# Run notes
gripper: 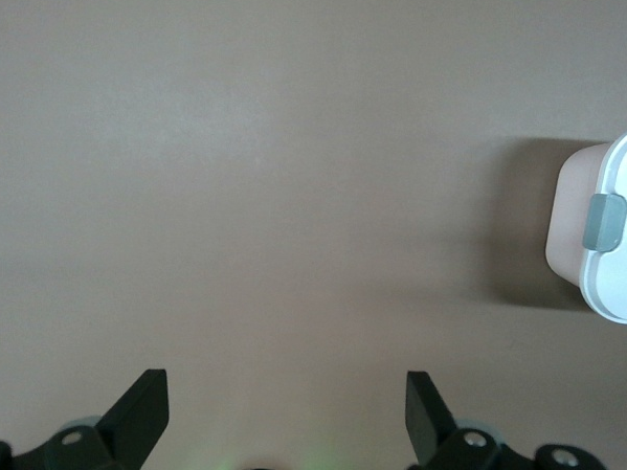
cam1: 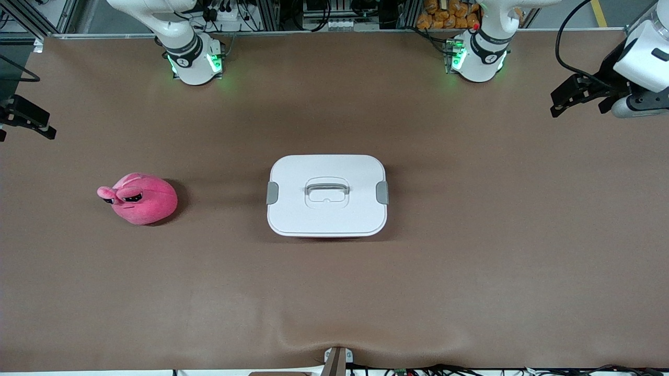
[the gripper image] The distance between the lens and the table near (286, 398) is 66.9 centimetres.
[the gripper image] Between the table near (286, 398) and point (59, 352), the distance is 38.5 centimetres.
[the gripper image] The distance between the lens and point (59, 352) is 66.4 centimetres.
